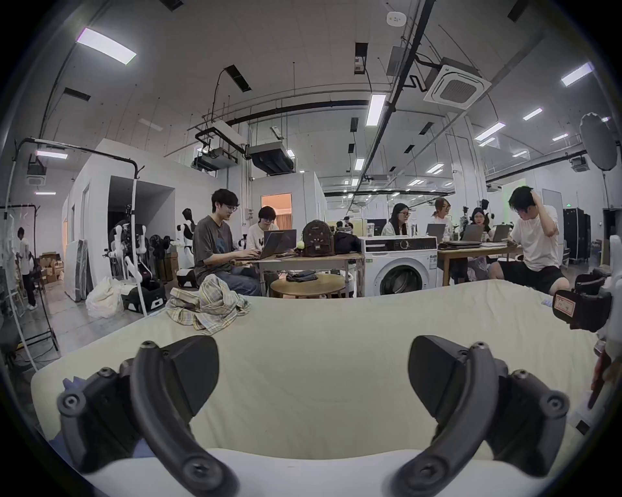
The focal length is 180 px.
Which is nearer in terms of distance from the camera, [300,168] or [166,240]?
[166,240]

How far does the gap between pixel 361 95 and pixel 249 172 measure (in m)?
4.413

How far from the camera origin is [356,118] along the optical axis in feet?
16.894

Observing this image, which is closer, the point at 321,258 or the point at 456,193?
the point at 321,258

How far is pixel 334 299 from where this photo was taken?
898 mm

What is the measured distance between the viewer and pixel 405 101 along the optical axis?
404.1 centimetres

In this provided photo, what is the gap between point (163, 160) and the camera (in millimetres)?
3238

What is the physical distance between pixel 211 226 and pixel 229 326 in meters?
1.093

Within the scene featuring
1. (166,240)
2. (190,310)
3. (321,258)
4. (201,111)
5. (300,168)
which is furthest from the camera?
(300,168)

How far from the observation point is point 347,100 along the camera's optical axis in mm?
2952

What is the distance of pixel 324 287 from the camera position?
63.13 inches

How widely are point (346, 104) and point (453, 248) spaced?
3.566m

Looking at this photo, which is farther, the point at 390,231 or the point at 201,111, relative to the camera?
the point at 201,111

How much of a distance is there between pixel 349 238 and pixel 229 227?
1145 millimetres

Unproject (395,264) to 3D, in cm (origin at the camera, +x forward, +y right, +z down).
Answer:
(123.5, 60.1, 11.1)

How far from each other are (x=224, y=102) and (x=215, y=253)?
16.433 feet

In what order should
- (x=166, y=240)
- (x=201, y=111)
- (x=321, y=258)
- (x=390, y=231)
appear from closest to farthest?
1. (x=321, y=258)
2. (x=390, y=231)
3. (x=166, y=240)
4. (x=201, y=111)

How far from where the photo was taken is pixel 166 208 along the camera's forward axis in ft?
12.324

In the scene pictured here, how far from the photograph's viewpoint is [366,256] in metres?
1.258

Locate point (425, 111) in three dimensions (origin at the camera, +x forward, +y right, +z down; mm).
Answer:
(4304, 3894, -4695)

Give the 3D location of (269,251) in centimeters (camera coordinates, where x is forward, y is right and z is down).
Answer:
(139.7, -32.2, 2.2)

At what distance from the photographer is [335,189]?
24.425ft

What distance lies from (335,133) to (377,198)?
124.59 inches
